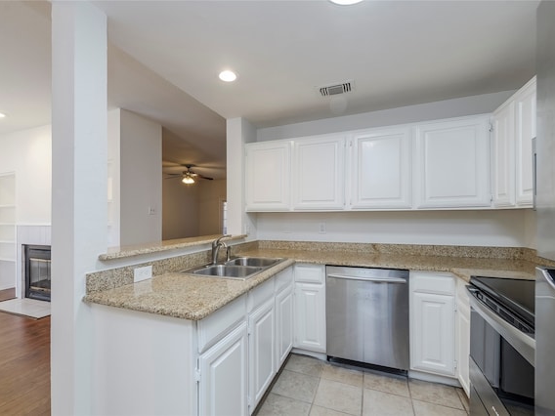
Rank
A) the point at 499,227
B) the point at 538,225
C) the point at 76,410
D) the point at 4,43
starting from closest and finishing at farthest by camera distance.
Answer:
the point at 538,225 → the point at 76,410 → the point at 4,43 → the point at 499,227

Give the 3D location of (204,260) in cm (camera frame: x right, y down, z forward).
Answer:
(-63, 45, 227)

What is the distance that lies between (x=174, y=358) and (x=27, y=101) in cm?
375

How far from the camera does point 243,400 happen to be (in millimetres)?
1552

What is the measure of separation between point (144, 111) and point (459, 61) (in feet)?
10.9

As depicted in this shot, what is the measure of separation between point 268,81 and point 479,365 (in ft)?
7.72

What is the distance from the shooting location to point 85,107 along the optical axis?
1.33 m

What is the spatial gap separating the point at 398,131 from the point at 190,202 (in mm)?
7811

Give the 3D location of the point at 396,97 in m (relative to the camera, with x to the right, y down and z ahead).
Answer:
(1.12, -1.06, 2.63)

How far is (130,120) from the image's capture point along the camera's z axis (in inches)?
135

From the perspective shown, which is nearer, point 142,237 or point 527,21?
point 527,21

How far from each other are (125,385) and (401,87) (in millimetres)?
2897

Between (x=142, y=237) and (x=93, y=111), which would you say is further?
(x=142, y=237)

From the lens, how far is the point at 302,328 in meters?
2.51

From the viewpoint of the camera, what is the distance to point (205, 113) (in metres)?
3.39

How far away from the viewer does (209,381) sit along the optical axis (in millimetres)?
1249

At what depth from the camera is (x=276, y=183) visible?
2968 mm

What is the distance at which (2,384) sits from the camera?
202 cm

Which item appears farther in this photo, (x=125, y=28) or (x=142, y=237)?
(x=142, y=237)

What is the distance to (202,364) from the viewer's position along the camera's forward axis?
1.20 metres

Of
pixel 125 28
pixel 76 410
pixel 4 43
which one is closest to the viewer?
pixel 76 410

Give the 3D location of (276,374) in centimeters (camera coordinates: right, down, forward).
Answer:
(-2, 133, 215)

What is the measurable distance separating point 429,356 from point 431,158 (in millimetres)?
1647
